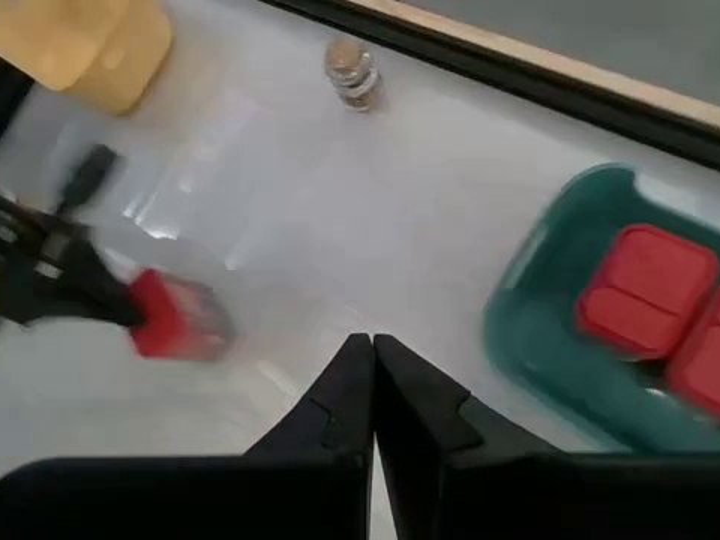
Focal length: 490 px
Question: Measure the teal bin at pixel (546, 293) to point (612, 170), straight line. In mm, please.
Answer: 102 mm

Question: If I'm looking through this camera, how far away is point (333, 296) (mm)?
Answer: 413 mm

Question: Distance of the teal bin at pixel (546, 293) from the lens (mm)?
Answer: 363 mm

Question: What's the z-distance of point (479, 60) from the camera (mm)?
Answer: 412 mm

